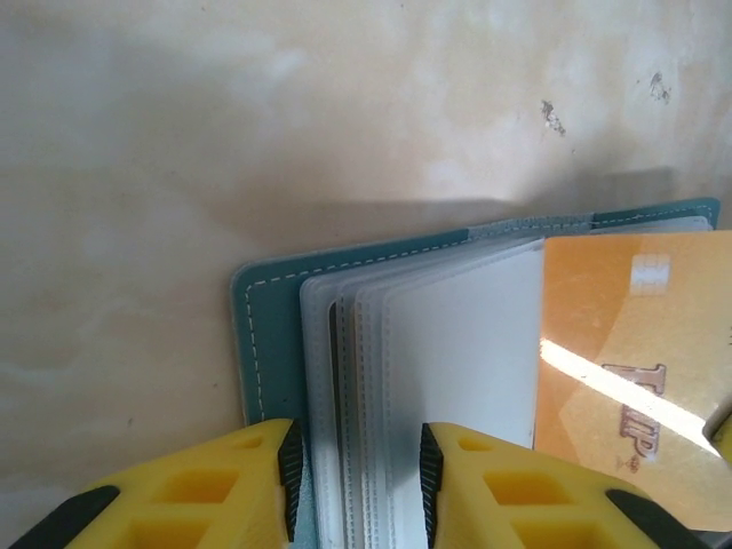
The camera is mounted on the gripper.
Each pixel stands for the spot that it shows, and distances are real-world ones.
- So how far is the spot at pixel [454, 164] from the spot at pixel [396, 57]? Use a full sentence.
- The spot at pixel [454, 164] and the spot at pixel [396, 57] sit about 1.1 inches from each other.
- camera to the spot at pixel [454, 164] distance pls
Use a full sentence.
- The spot at pixel [454, 164] lies at roughly 4.2 inches from the camera.
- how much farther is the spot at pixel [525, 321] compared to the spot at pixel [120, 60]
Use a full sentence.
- Depth-wise, the spot at pixel [525, 321] exceeds the spot at pixel [120, 60] by 1.7 inches.
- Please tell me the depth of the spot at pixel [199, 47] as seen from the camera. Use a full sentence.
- The spot at pixel [199, 47] has a depth from the camera of 2.9 inches.
